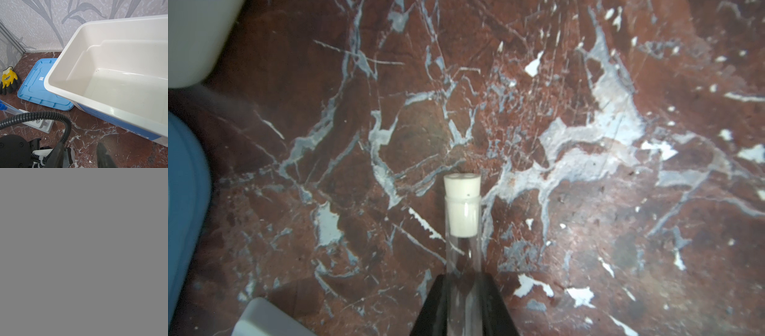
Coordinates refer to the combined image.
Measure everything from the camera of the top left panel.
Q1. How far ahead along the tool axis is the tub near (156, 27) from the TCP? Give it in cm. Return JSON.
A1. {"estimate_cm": 20.4}

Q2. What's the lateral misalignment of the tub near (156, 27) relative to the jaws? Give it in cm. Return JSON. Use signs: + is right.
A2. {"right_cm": 18.3}

